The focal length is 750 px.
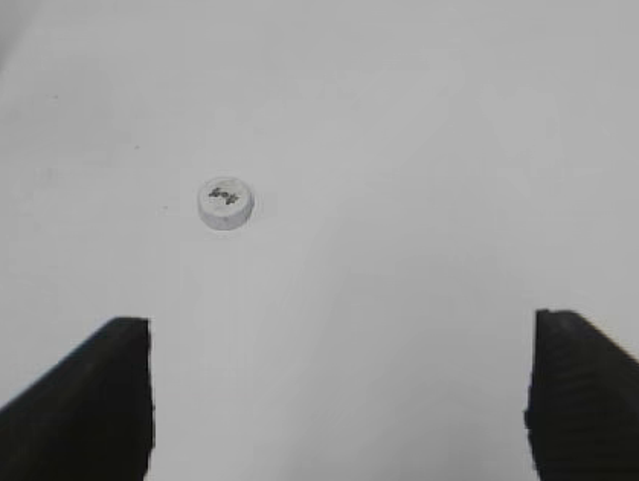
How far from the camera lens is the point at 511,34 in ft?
1.687

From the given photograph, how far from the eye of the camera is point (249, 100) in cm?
46.9

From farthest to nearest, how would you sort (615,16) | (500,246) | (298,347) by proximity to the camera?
(615,16), (500,246), (298,347)

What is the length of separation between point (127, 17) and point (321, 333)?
26.9cm

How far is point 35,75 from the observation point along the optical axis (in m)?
0.473

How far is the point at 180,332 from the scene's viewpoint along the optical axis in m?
0.377

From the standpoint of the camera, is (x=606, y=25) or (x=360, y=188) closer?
(x=360, y=188)

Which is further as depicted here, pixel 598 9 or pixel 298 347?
pixel 598 9

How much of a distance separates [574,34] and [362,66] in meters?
0.157

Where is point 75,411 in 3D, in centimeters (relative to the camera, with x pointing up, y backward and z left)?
(-2.0, -9.1, 2.9)

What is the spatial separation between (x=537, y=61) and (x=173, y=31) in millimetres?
246

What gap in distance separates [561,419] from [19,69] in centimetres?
45.1

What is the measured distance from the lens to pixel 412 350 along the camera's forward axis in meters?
0.376

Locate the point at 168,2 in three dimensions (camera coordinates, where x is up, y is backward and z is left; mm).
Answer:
(164, -517, 104)

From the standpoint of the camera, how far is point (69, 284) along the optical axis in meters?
0.390

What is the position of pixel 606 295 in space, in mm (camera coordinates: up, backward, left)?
(-29, -397, -154)

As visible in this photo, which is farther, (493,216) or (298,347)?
(493,216)

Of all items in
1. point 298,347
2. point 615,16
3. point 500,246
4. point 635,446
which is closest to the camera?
point 635,446

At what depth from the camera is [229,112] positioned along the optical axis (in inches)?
18.22

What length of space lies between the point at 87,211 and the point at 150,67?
0.116 m

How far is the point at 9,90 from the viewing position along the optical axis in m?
0.465

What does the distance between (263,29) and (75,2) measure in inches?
5.06

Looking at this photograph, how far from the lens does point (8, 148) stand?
439 millimetres
